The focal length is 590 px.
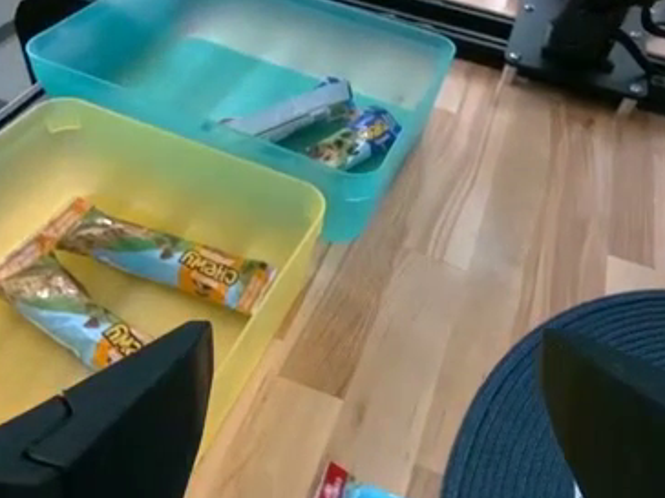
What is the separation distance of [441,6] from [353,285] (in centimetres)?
36.5

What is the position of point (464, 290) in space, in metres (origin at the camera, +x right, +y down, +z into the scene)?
(0.084, 0.027, 0.375)

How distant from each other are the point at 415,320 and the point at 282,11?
0.300 metres

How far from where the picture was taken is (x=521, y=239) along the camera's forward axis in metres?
0.410

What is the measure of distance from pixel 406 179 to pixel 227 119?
0.137m

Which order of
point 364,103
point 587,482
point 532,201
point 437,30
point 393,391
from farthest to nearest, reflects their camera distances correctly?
point 437,30, point 364,103, point 532,201, point 393,391, point 587,482

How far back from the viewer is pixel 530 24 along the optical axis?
0.573m

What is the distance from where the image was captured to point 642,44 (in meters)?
0.547

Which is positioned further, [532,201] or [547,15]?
[547,15]

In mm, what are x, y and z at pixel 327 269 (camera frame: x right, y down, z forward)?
(-3, 13, 376)

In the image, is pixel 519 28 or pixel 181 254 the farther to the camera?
pixel 519 28

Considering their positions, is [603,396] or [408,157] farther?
[408,157]

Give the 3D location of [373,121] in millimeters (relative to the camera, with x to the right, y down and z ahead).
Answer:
(31, -96, 448)

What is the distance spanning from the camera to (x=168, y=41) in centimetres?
52.0

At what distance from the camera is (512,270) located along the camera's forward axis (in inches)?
15.32

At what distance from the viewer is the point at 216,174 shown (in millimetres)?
346

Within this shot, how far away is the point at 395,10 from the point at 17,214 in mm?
417

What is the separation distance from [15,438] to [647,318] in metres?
0.387

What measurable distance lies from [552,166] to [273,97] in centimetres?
23.2

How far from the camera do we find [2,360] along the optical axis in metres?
0.309

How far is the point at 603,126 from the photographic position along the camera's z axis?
512 mm

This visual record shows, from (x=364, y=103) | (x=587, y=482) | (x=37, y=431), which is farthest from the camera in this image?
(x=364, y=103)

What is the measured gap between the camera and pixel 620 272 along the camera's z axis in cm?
39.7
